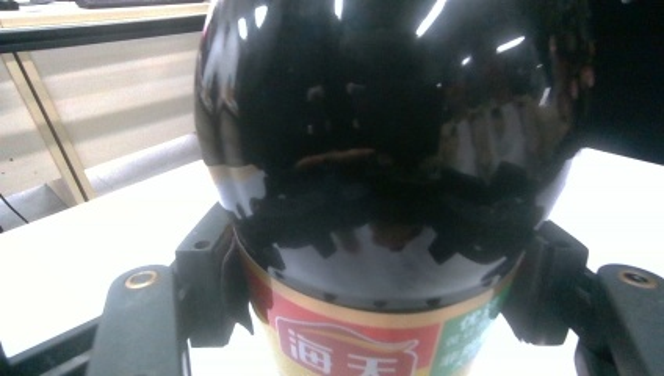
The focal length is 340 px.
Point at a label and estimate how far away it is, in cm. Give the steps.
Position in the image: (332, 340)
Opposite edges: (259, 315), (481, 337)
Size in the image = sqrt((481 - 259)**2 + (337 - 315)**2) = 223 px
True size ~ 4.9 cm
Distance = focal length * true size / size in the image = 340 * 4.9 / 223 = 7.5 cm
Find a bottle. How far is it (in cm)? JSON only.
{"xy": [390, 112], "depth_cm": 4.7}
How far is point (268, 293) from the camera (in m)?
0.071
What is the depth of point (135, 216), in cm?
30.9
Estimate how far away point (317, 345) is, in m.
0.071
